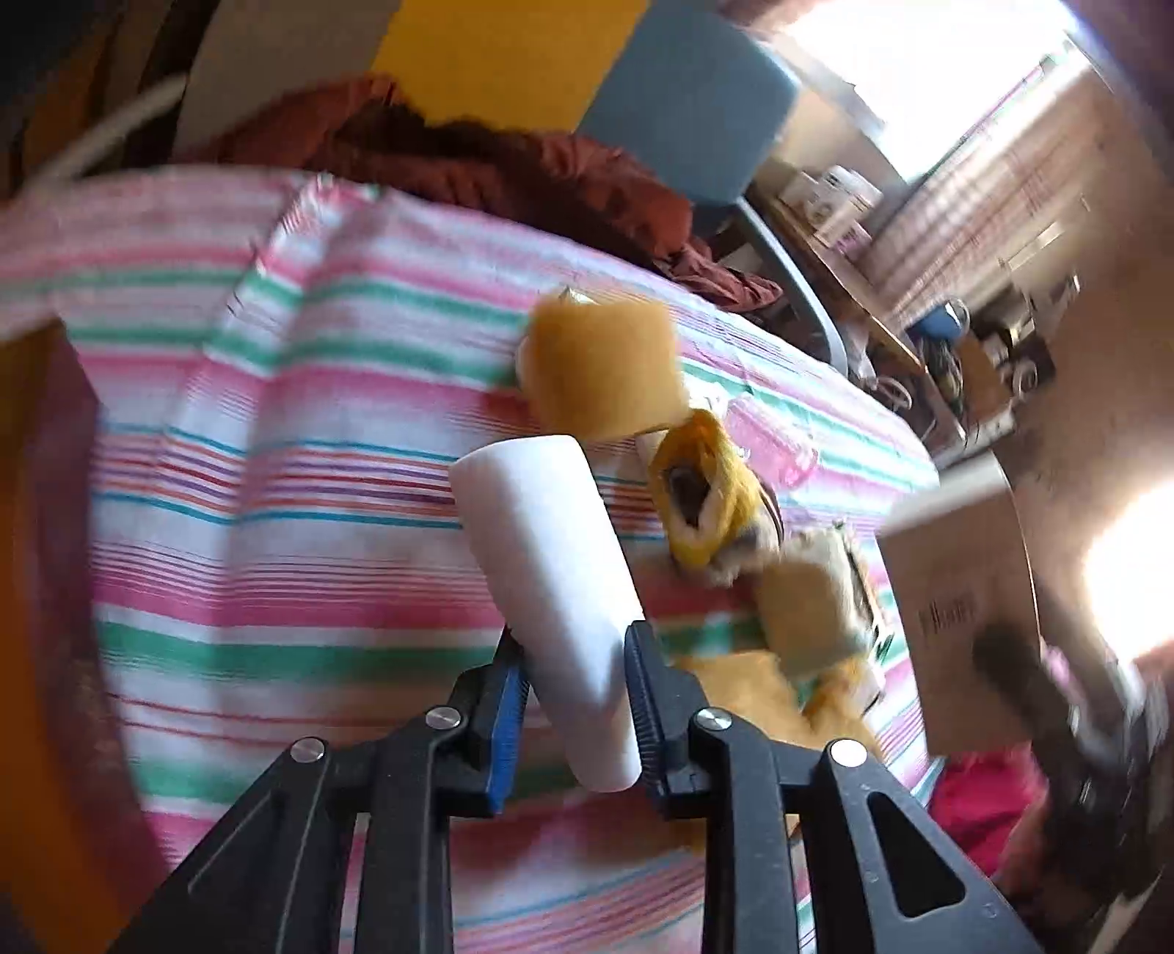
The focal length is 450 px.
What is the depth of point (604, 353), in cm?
15.6
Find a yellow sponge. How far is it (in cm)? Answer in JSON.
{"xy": [602, 371], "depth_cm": 15.7}
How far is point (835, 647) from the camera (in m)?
0.193
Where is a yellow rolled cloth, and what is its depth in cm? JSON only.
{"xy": [700, 493], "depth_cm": 17.9}
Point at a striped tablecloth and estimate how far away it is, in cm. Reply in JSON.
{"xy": [295, 456], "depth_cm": 14.6}
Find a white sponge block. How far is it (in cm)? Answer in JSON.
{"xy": [551, 574], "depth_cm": 10.5}
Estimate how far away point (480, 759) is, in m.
0.071
